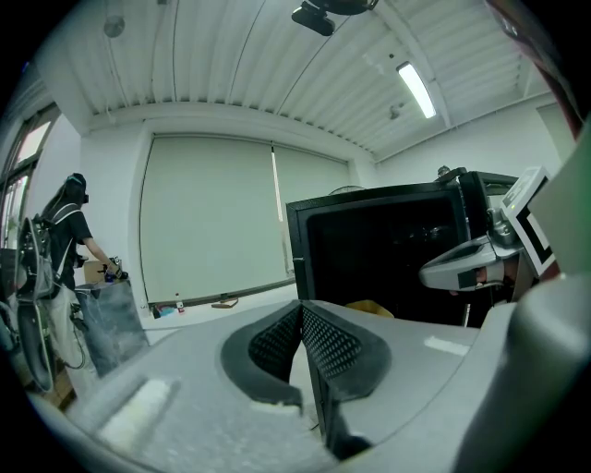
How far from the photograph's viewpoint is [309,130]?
218.7 cm

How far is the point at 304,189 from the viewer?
225.4cm

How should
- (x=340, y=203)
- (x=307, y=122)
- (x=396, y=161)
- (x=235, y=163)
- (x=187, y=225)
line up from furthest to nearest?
1. (x=396, y=161)
2. (x=307, y=122)
3. (x=235, y=163)
4. (x=187, y=225)
5. (x=340, y=203)

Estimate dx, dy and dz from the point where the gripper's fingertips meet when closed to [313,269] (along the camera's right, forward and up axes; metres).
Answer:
(0.022, 0.138, -0.012)

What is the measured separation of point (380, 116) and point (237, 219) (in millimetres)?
2974

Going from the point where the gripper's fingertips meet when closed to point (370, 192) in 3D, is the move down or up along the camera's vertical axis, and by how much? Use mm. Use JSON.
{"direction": "up", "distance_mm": 127}

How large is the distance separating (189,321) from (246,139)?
97.90 inches

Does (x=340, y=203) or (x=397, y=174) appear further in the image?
(x=397, y=174)

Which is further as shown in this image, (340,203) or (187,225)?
(187,225)

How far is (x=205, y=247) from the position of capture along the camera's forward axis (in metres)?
1.44

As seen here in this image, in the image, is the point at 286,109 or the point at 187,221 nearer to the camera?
the point at 187,221

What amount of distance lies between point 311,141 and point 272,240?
6.334ft

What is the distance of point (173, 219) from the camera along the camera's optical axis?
1.30m

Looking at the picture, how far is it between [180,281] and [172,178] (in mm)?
1244

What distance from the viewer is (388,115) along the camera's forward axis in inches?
70.40

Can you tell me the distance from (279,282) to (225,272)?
68.5 centimetres

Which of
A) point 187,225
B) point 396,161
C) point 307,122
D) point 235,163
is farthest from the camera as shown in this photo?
point 396,161

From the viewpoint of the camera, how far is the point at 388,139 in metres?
2.47

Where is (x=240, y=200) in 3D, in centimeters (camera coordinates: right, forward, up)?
(-73.8, 172.5, 44.0)

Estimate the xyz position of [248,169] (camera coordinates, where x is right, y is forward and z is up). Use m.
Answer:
(-0.690, 1.840, 0.920)

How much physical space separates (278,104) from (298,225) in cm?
242.3

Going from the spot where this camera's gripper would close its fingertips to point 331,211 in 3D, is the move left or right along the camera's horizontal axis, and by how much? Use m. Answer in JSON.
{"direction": "right", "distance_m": 0.055}

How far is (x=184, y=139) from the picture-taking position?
1417 mm

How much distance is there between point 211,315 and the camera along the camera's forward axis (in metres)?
1.14

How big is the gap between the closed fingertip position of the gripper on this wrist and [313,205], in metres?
0.18

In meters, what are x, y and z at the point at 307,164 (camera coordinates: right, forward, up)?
(0.200, 2.400, 1.261)

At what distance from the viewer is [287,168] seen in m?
2.17
